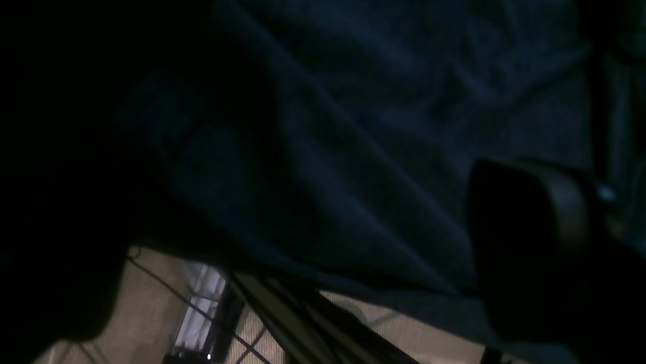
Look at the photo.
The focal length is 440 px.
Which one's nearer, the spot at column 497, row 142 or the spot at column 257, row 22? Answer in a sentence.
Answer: Between the spot at column 497, row 142 and the spot at column 257, row 22, the one closer to the camera is the spot at column 257, row 22.
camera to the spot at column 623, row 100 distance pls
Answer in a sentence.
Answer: Looking through the camera, the spot at column 623, row 100 is about 22.8 centimetres away.
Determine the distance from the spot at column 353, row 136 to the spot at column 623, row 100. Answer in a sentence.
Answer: The direct distance between the spot at column 353, row 136 and the spot at column 623, row 100 works out to 16.0 centimetres.
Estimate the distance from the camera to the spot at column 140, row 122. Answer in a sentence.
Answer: The camera sees the spot at column 140, row 122 at a depth of 13.3 centimetres.
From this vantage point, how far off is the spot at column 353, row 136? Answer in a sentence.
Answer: The camera is separated from the spot at column 353, row 136 by 15.9 centimetres.
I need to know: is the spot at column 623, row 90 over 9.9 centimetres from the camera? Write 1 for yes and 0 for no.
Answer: 1
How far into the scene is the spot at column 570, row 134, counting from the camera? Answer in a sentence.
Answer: Measured from the camera, the spot at column 570, row 134 is 22.0 centimetres away.
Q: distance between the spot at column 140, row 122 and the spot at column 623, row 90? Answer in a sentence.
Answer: As the crow flies, the spot at column 140, row 122 to the spot at column 623, row 90 is 23.0 centimetres.
